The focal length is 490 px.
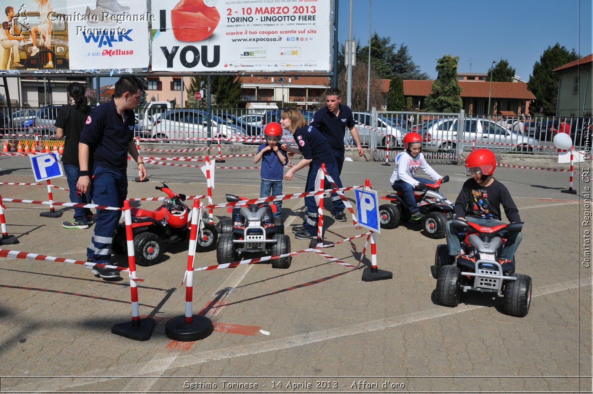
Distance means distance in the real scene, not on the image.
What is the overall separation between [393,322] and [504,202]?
176 centimetres

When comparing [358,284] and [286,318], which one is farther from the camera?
[358,284]

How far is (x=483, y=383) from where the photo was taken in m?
3.48

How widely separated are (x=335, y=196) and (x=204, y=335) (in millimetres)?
4149

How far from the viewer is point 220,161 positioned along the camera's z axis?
17172 millimetres

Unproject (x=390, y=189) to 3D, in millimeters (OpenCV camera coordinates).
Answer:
(2225, -175, 11586)

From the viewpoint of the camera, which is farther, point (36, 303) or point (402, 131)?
point (402, 131)

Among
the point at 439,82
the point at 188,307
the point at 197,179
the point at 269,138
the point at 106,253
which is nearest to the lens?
the point at 188,307

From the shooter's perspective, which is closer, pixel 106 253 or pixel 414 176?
pixel 106 253

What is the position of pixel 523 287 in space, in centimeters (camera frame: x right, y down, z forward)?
(208, 82, 448)

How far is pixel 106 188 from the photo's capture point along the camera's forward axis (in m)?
5.29

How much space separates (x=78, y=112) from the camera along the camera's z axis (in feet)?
23.4

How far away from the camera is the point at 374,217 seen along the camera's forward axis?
17.4ft

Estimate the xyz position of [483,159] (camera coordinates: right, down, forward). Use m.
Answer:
(1.90, -0.38, 4.99)

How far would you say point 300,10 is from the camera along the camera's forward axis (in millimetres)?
17000

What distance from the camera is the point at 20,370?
3535 millimetres

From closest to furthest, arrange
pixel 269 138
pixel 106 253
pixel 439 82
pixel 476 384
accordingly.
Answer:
pixel 476 384, pixel 106 253, pixel 269 138, pixel 439 82

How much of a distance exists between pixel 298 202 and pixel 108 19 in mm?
13533

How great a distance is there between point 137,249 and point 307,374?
2946mm

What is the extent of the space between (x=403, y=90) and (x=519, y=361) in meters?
59.3

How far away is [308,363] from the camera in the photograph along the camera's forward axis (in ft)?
12.2

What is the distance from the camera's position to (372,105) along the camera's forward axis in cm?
5475

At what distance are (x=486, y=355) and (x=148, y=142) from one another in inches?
691
